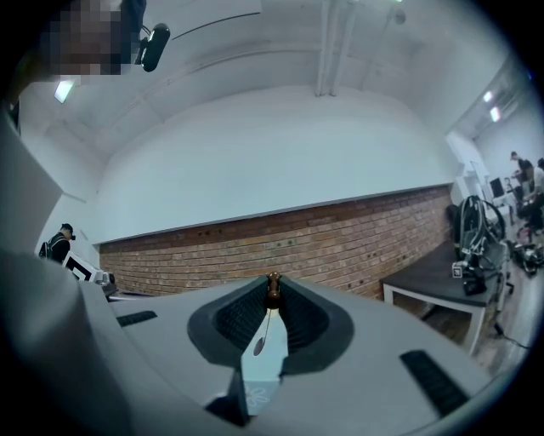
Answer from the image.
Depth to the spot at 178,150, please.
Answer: 1073 mm
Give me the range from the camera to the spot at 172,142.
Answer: 1119 mm
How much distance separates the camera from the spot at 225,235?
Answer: 965 mm
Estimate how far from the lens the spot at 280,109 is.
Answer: 1094 mm
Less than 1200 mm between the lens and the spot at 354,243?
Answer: yes
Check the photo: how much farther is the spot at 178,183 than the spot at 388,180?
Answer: 138 mm
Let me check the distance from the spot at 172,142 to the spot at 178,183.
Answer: 655 mm
